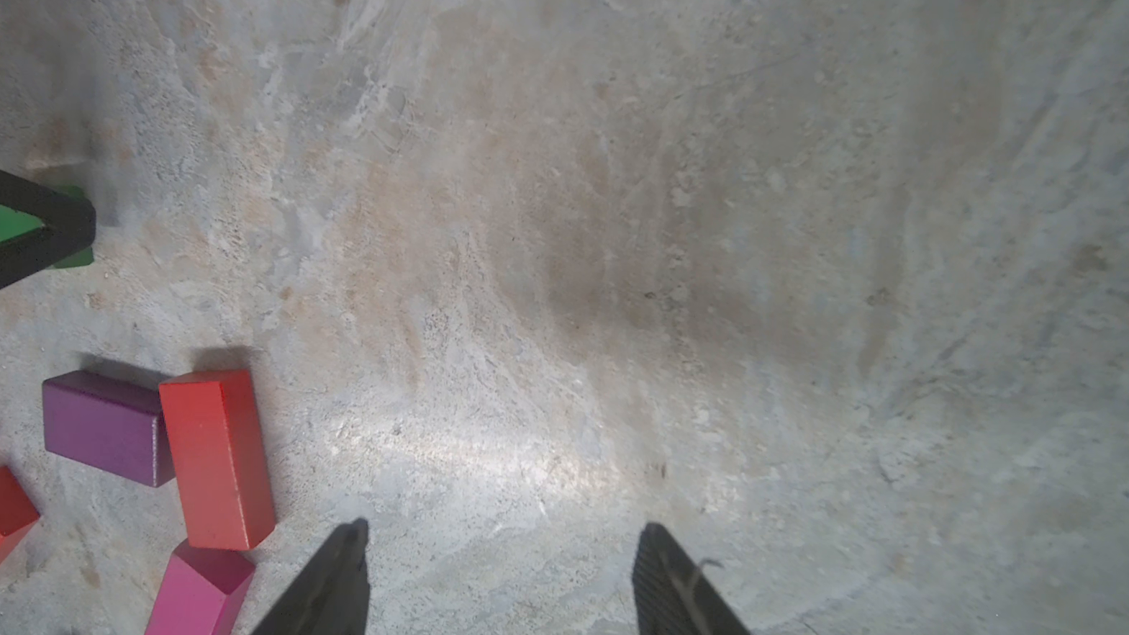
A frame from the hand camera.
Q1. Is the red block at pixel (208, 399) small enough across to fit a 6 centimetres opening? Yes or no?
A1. yes

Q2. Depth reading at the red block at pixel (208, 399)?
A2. 17.3 centimetres

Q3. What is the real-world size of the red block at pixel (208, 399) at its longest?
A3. 6.3 centimetres

